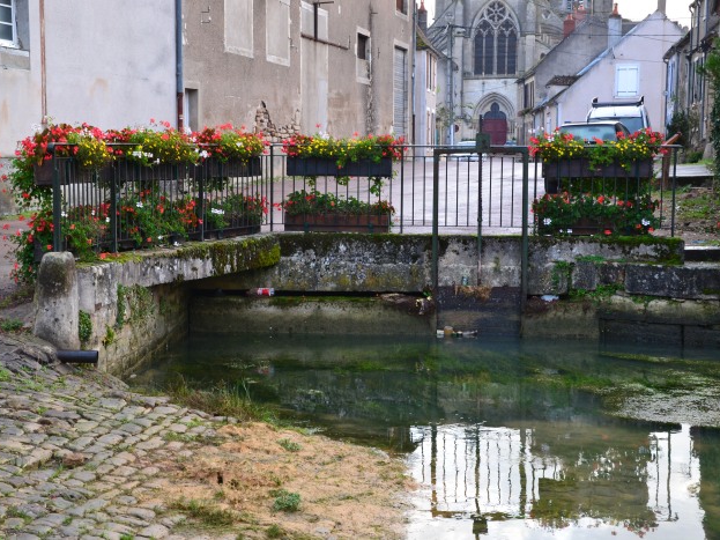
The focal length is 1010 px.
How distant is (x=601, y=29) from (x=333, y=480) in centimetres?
5771

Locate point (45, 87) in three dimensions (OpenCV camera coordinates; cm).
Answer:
(-542, -315, 1729)

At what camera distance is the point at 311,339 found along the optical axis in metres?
12.1

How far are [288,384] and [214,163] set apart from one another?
2.99m

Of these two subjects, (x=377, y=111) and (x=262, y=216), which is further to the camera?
(x=377, y=111)

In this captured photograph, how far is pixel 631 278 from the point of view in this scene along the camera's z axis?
11.8 m

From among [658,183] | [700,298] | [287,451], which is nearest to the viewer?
[287,451]

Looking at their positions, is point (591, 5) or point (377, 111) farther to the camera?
point (591, 5)

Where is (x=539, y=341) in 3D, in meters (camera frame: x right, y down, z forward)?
(2.13, 0.85, 11.99)

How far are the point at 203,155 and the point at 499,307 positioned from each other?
4038mm

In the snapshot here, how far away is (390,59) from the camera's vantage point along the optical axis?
124 feet

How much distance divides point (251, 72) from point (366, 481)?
20191mm

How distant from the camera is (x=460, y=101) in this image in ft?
249

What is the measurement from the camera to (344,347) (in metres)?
11.7

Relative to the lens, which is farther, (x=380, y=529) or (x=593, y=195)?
(x=593, y=195)

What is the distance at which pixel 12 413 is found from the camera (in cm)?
654

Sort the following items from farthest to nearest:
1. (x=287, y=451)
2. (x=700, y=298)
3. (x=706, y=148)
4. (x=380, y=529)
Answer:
(x=706, y=148) → (x=700, y=298) → (x=287, y=451) → (x=380, y=529)

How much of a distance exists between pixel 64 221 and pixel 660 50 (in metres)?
42.4

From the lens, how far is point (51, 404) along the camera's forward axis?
6956 millimetres

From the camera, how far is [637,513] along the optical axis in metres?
6.23

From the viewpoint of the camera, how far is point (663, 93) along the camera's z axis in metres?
46.1

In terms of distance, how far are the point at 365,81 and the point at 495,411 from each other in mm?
27073

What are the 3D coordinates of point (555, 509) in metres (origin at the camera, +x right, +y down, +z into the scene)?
(1.20, 1.48, 6.22)
